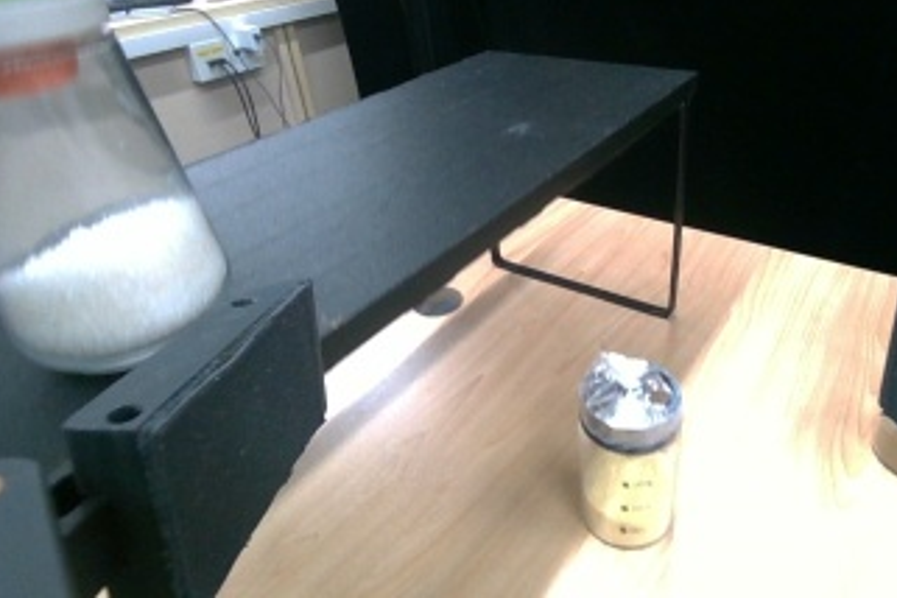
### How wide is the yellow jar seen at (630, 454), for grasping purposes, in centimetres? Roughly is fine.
5 cm

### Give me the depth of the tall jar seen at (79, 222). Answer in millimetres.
172 mm

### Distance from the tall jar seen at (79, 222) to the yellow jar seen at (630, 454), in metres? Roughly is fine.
0.27 m

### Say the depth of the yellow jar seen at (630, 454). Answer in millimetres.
334 mm

